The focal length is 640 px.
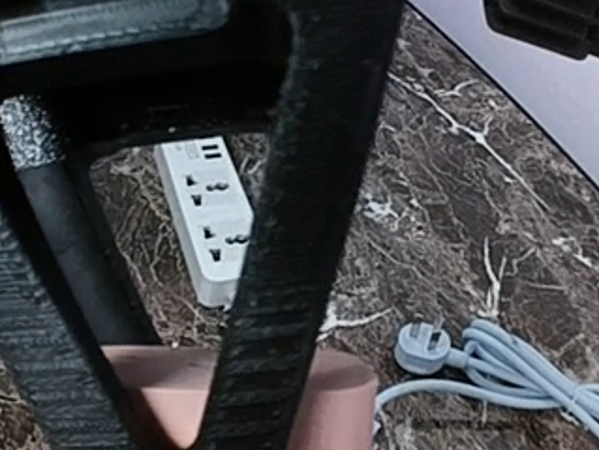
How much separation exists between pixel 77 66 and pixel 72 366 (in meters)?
0.031

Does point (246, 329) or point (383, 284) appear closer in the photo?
point (246, 329)

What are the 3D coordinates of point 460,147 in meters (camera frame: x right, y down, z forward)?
(0.155, -0.072, 0.601)

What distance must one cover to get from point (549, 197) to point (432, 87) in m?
0.171

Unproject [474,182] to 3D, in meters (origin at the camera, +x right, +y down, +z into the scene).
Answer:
(0.159, -0.036, 0.571)

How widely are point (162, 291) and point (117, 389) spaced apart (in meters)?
0.373

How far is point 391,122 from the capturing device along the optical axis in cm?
60.2

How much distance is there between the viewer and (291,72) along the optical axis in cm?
6.0

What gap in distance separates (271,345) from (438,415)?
0.381m

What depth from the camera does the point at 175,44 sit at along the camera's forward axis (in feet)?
0.199

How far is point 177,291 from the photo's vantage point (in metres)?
0.435

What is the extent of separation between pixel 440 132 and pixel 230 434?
574 millimetres

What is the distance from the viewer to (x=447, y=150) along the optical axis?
59.5cm

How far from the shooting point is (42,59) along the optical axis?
0.194 feet

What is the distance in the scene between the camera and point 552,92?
2.144 ft

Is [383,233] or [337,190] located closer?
[337,190]

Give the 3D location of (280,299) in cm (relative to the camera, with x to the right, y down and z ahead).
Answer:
(-0.2, 0.7, 6.4)

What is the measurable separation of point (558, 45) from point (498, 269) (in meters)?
0.427

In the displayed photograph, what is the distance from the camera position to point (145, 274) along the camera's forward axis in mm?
437

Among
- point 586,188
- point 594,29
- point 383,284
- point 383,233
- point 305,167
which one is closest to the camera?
point 305,167

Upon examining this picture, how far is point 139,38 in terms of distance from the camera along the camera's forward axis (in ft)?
0.194

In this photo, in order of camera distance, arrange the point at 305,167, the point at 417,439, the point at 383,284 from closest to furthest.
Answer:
1. the point at 305,167
2. the point at 417,439
3. the point at 383,284

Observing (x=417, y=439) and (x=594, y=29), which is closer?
(x=594, y=29)
